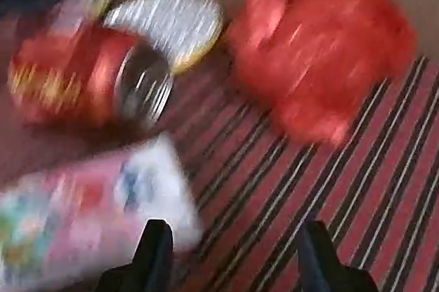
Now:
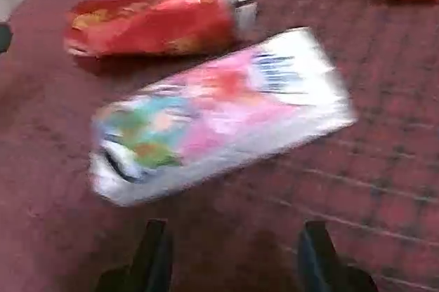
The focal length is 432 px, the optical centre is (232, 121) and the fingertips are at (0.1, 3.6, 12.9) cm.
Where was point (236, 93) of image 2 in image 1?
[98, 207]
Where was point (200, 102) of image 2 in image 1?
[65, 213]
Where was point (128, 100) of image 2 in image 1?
[4, 194]
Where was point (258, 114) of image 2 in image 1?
[115, 238]
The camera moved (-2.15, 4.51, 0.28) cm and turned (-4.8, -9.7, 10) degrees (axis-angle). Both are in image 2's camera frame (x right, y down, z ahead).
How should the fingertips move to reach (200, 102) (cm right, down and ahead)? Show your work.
Match in image 1: (65, 213)
Lens distortion: too large to triangulate
Estimated depth ≈ 19.1 cm
Right of the camera = (x − centre x) × depth / focal length = (200 − 232) × 19.1 / 432 = -1.4 cm
Down from the camera = (y − centre y) × depth / focal length = (102 − 121) × 19.1 / 432 = -0.8 cm
Offset = (right, down, depth) − fingertips = (-1.4, -0.8, 19.1) − (0.1, 3.6, 12.9) = (-1.5, -4.4, 6.2) cm
Is that point where the fingertips would close? no
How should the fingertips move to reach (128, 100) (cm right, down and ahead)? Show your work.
Match in image 1: (4, 194)
Lens distortion: too large to triangulate
Estimated depth ≈ 20.6 cm
Right of the camera = (x − centre x) × depth / focal length = (128 − 232) × 20.6 / 432 = -5.0 cm
Down from the camera = (y − centre y) × depth / focal length = (100 − 121) × 20.6 / 432 = -1.0 cm
Offset = (right, down, depth) − fingertips = (-5.0, -1.0, 20.6) − (0.1, 3.6, 12.9) = (-5.1, -4.6, 7.7) cm
Is that point where the fingertips would close? no
